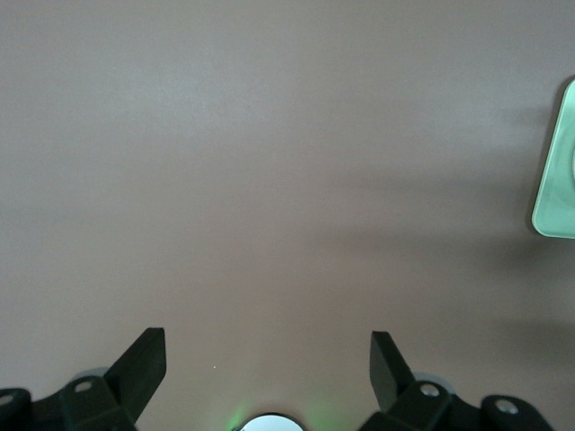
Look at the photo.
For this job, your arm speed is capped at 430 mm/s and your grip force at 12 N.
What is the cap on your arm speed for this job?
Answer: Your arm speed is capped at 430 mm/s.
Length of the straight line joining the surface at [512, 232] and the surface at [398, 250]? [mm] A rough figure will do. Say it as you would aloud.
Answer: Two hundred one millimetres
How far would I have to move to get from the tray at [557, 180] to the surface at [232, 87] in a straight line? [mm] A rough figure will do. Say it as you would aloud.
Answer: Five hundred sixty-two millimetres
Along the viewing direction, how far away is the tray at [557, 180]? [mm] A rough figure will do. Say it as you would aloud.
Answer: Five hundred seventy-seven millimetres
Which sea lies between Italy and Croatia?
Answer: The Adriatic Sea lies between Italy and Croatia.
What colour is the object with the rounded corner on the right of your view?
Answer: It is a light mint green.
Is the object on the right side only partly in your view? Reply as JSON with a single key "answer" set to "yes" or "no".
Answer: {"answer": "yes"}
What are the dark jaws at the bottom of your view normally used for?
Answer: Gripping and holding objects
